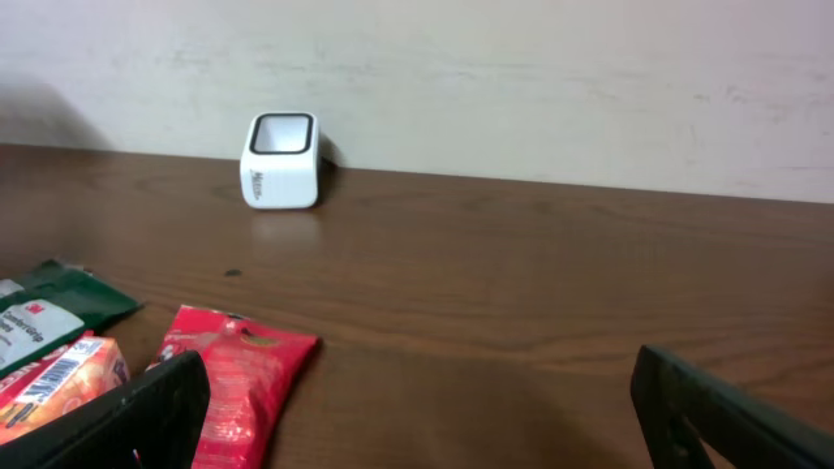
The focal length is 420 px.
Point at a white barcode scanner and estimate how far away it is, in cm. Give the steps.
Location: (279, 160)
Edges: (241, 160), (318, 160)
Apparent size = 318 - 241 = 77 px
True size ≈ 8.6 cm
Distance from the camera = focal length * true size / apparent size = 420 * 8.6 / 77 = 46.9 cm
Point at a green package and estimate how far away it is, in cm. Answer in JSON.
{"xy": [59, 304], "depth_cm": 33.2}
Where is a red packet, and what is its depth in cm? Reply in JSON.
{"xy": [253, 353], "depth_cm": 27.1}
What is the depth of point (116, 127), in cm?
64.1
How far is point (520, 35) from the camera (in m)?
0.51
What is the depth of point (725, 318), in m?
0.35
